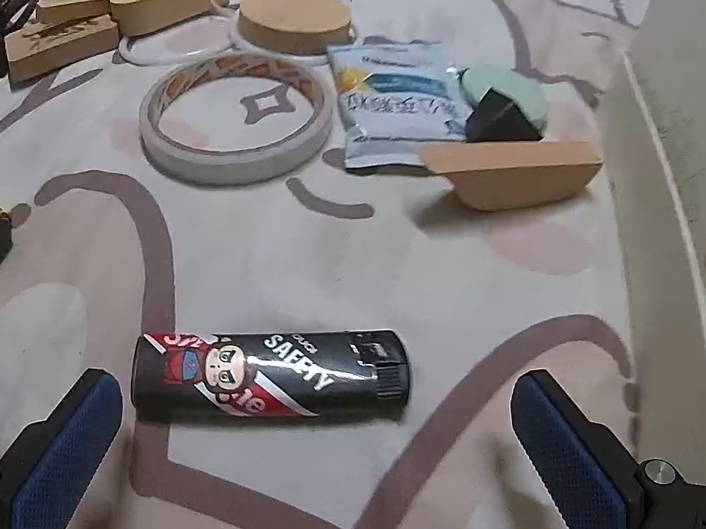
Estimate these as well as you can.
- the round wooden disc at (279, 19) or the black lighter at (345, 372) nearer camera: the black lighter
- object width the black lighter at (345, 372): 2.4cm
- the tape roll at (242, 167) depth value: 17.5cm
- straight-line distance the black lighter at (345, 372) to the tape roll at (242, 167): 9.0cm
